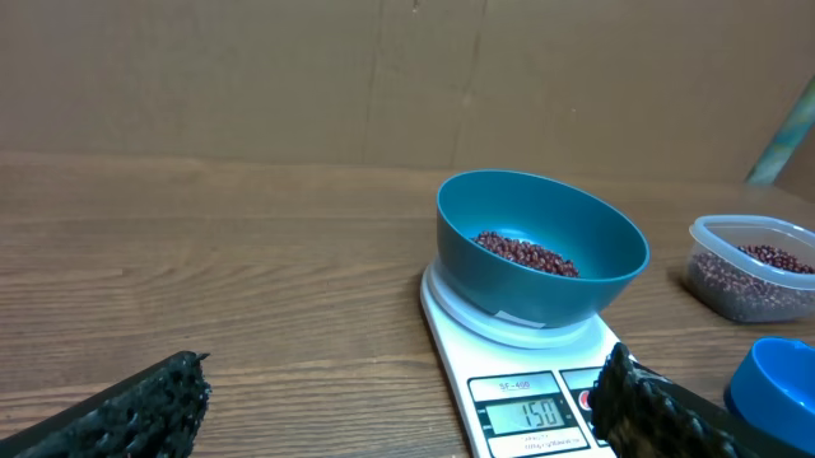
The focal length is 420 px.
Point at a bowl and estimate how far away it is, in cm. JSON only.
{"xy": [516, 204], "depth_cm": 40.8}
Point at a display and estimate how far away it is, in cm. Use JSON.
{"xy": [525, 415], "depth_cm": 26.9}
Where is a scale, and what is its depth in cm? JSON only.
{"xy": [522, 368], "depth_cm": 29.7}
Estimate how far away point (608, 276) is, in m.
0.347
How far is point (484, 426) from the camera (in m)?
0.257
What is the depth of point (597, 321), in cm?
35.3
